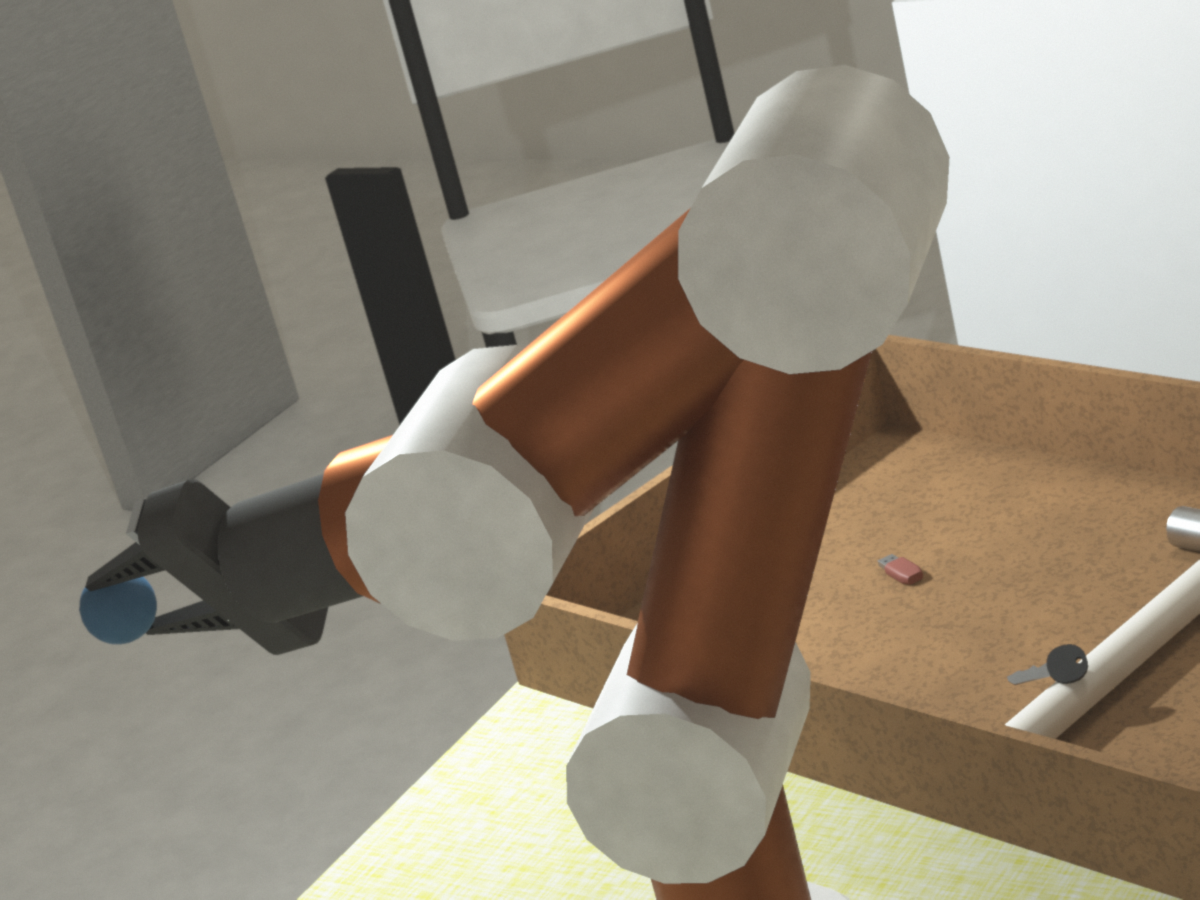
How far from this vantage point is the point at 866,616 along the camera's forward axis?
1.630 meters

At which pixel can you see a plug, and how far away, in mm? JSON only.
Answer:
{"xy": [901, 569], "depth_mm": 1657}

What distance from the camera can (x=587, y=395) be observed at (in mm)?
1098

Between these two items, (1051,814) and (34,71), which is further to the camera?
(34,71)

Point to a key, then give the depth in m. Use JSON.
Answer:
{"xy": [1056, 667], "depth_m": 1.458}

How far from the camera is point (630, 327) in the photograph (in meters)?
1.085

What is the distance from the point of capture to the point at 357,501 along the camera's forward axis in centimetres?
112.6

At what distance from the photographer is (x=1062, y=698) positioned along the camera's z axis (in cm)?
144.5

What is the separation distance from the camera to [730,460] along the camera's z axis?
1108mm

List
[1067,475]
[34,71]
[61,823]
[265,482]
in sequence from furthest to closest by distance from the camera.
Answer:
[265,482] > [34,71] > [61,823] > [1067,475]

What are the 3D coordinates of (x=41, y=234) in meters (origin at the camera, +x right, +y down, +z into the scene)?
(-0.834, -0.322, 3.706)

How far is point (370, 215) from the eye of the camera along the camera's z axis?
3.751 metres

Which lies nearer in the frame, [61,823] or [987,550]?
[987,550]

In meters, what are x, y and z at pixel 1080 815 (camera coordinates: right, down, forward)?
(0.256, 0.195, 1.323)

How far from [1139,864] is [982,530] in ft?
1.386

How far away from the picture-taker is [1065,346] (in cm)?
214.4

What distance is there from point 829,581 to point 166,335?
7.836ft

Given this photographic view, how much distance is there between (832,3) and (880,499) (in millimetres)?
2806

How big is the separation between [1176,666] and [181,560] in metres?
0.621
